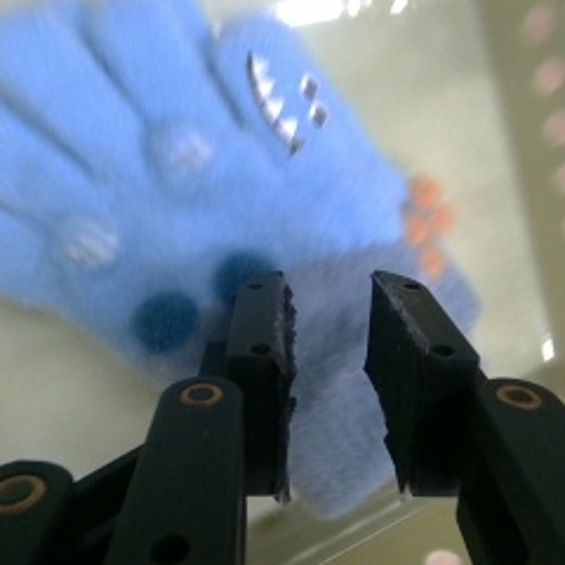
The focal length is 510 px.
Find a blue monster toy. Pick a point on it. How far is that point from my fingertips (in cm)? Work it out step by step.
Where the fingertips would meet: pixel (331, 311), depth ~ 11.2 cm
Blue monster toy: pixel (165, 158), depth ~ 9.6 cm
Ahead = object depth - fingertip depth = 9.6 - 11.2 = -1.6 cm
Right of the fingertips ~ -3.3 cm
Down from the fingertips ~ -3.0 cm
Total distance = sqrt(ahead**2 + right**2 + down**2) = sqrt((-1.6)**2 + (-3.3)**2 + (-3.0)**2) = 4.7 cm
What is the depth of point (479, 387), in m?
0.071
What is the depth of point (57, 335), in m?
0.131
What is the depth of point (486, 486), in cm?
6.6
